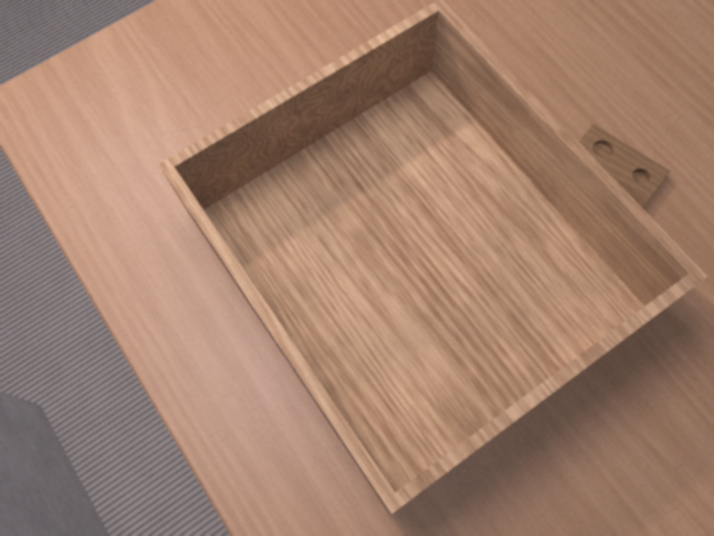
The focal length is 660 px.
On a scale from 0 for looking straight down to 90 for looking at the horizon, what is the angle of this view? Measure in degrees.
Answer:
About 21 degrees.
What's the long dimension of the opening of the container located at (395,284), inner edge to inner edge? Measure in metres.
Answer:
About 0.26 m.
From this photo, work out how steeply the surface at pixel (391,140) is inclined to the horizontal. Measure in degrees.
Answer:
About 0 degrees.
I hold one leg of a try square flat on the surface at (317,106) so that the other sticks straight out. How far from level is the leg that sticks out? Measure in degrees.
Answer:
About 0 degrees.
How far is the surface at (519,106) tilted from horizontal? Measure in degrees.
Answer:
About 89 degrees.
